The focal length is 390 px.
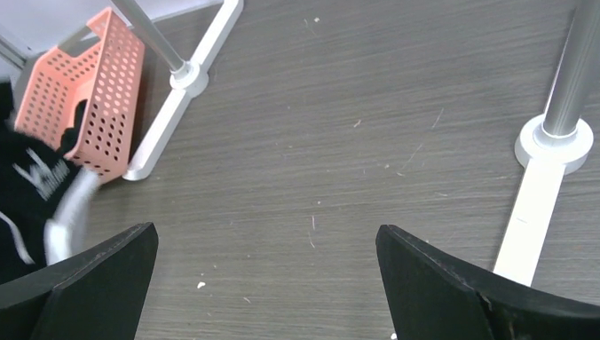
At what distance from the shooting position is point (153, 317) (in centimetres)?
44.4

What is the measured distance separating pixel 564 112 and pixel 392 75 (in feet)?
0.691

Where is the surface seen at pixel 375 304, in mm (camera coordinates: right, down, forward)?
(73, 132, 378)

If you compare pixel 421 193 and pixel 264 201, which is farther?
pixel 264 201

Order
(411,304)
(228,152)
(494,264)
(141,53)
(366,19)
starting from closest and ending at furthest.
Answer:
(411,304), (494,264), (228,152), (366,19), (141,53)

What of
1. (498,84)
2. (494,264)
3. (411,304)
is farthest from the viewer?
(498,84)

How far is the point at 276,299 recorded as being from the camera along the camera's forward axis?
41.0 cm

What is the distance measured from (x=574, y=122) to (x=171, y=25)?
657 mm

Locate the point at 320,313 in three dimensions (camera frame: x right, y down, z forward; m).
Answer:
(0.021, 0.147, 0.389)

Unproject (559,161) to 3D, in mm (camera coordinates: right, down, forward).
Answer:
(236, -8, 367)

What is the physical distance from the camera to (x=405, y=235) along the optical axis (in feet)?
0.425

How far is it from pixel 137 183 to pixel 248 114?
0.646 ft

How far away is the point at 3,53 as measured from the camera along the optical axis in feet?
2.799

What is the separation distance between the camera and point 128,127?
564 millimetres

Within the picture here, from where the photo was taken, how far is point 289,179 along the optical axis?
0.478m

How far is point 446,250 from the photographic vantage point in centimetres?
38.3

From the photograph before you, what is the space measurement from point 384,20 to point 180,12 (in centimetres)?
41.1

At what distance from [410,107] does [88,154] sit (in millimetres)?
406

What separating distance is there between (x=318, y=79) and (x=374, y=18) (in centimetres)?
12.2

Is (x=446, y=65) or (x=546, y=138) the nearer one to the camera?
(x=546, y=138)

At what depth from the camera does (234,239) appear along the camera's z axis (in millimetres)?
461

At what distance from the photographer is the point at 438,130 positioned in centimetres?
44.7

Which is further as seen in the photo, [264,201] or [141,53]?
[141,53]
